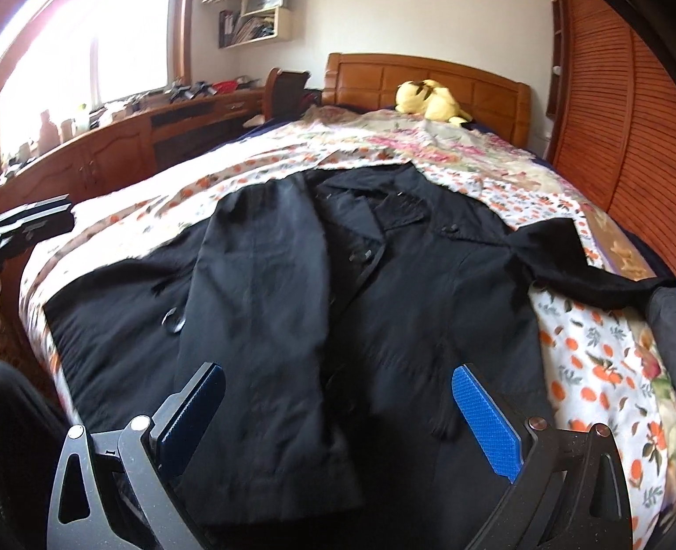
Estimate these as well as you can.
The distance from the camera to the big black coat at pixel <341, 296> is 10.9 inches.
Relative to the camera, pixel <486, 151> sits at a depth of 43.1 inches.
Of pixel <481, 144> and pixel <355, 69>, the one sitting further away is pixel <355, 69>.
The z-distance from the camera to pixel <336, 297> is 10.8 inches.
